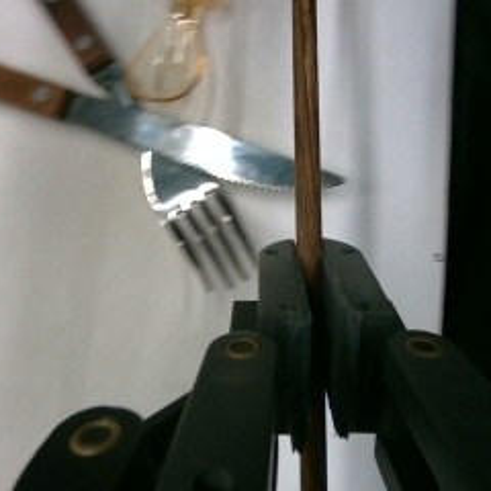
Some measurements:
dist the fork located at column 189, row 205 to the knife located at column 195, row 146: 2 centimetres
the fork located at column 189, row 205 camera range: 16 centimetres
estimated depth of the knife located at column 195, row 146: 16 centimetres
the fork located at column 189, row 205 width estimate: 2 centimetres
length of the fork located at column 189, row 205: 5 centimetres
